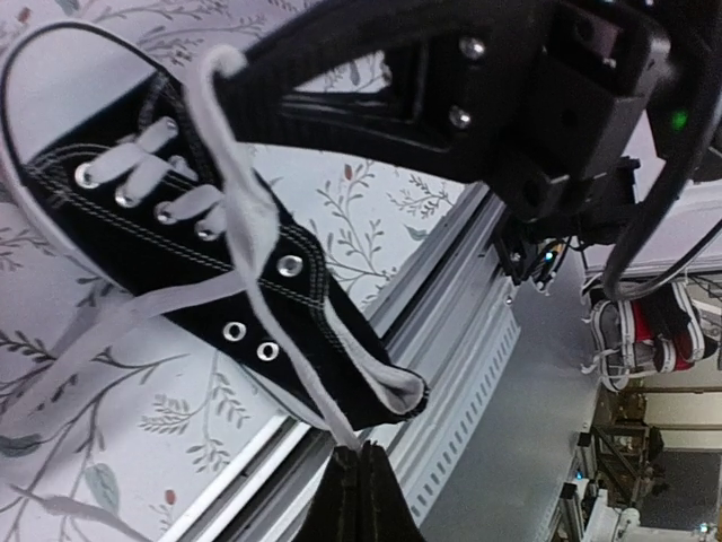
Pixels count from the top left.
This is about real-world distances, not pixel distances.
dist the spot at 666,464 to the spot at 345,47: 3.650m
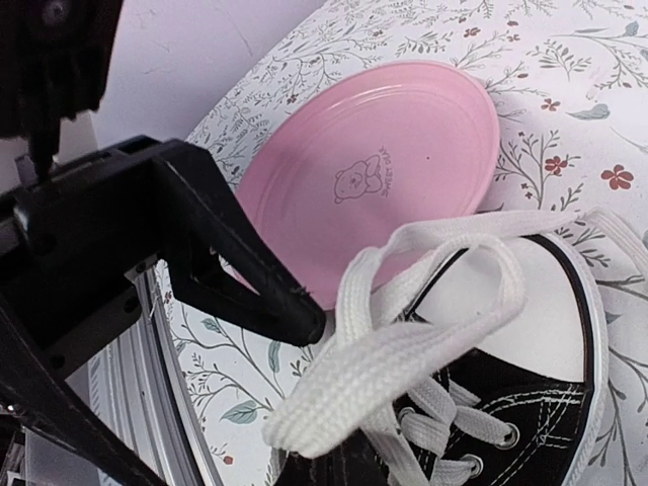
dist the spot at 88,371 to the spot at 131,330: 0.116m
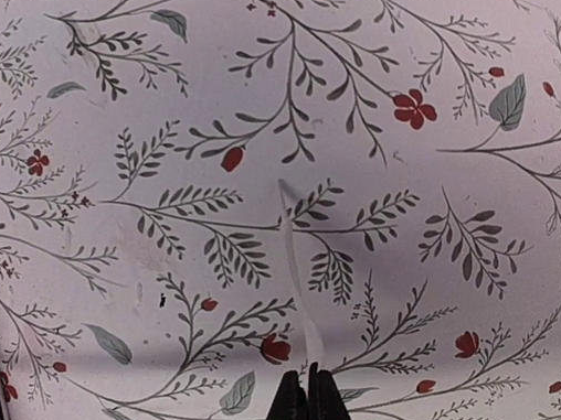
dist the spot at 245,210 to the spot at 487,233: 0.102m
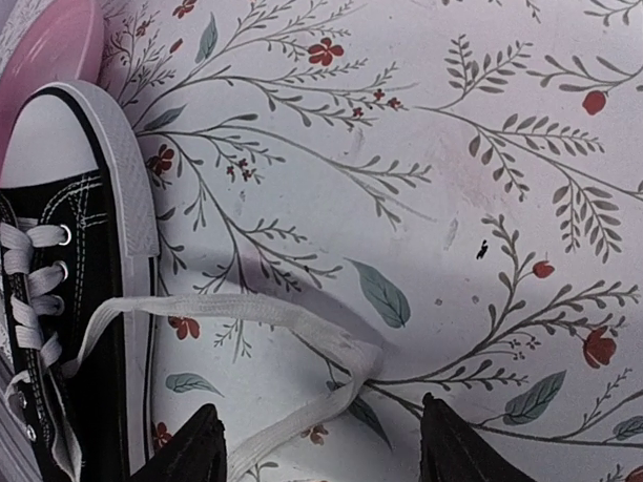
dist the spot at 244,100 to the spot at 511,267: 0.119m
